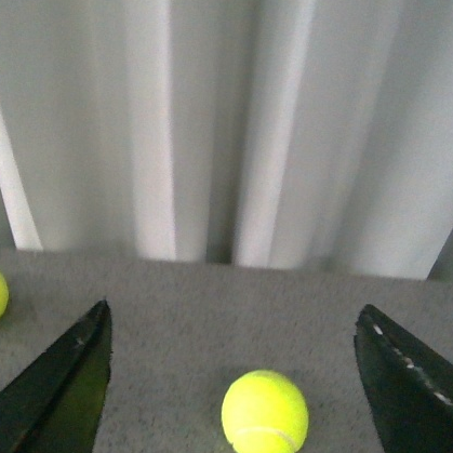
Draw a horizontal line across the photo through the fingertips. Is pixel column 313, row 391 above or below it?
below
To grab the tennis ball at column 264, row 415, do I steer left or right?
right
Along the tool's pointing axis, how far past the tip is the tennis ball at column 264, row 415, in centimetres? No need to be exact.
12
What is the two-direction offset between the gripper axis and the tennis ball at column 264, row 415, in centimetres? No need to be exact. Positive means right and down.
(4, 21)
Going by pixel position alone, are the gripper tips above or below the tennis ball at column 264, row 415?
above
